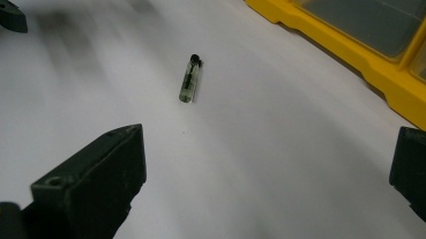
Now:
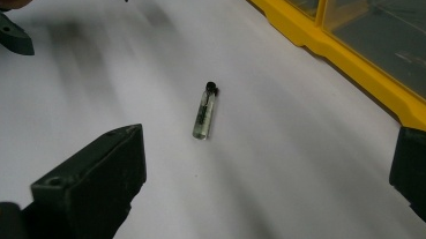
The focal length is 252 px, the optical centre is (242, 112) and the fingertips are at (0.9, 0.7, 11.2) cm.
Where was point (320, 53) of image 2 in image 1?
[293, 26]
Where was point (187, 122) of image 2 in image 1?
[174, 89]
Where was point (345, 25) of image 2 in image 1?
[314, 1]
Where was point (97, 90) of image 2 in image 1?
[87, 70]
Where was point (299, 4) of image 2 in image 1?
out of view
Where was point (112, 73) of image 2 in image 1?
[101, 55]
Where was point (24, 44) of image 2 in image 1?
[18, 21]
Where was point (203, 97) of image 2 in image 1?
[188, 67]
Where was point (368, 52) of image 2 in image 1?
[334, 20]
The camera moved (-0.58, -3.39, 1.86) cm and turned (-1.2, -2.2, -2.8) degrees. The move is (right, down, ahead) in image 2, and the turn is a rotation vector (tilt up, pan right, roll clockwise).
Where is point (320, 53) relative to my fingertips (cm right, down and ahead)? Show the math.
Match in image 1: (293, 26)
Lens distortion: small
With the camera's turn undone = (293, 26) rotated by (1.2, 2.2, 2.8) degrees = (308, 22)
Shift in y = 22 - 53 = -31 px
Pixels from centre = 22 - 112 = -90 px
Depth = (focal length * move down - pixels from centre * move ahead) / shift = (252 * (-3.39) - (-90) * 1.86) / (-31) = (-854.28 - (-167.4)) / (-31) = -686.88 / (-31) = 22.2 cm
Right of the camera = (x - centre x) * depth / focal length = (320 - 242) * 22.2 / 252 = 6.9 cm
Down from the camera = (y - centre y) * depth / focal length = (53 - 112) * 22.2 / 252 = -5.2 cm
From the fingertips = (right, down, depth) - fingertips = (6.9, -5.2, 22.2) - (0.9, 0.7, 11.2) = (6.0, -5.9, 11.0) cm
Between the fingers? no
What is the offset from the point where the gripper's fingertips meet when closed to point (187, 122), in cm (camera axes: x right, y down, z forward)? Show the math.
Match in image 1: (174, 89)
Lens distortion: small
With the camera's turn undone = (174, 89) rotated by (1.2, 2.2, 2.8) degrees = (185, 81)
Shift in y = 81 - 122 = -41 px
Pixels from centre = 81 - 112 = -31 px
Depth = (focal length * move down - pixels from centre * move ahead) / shift = (252 * (-3.39) - (-31) * 1.86) / (-41) = (-854.28 - (-57.66)) / (-41) = -796.62 / (-41) = 19.4 cm
Right of the camera = (x - centre x) * depth / focal length = (187 - 242) * 19.4 / 252 = -4.2 cm
Down from the camera = (y - centre y) * depth / focal length = (122 - 112) * 19.4 / 252 = 0.8 cm
From the fingertips = (right, down, depth) - fingertips = (-4.2, 0.8, 19.4) - (0.9, 0.7, 11.2) = (-5.1, 0.1, 8.2) cm
Between the fingers? no
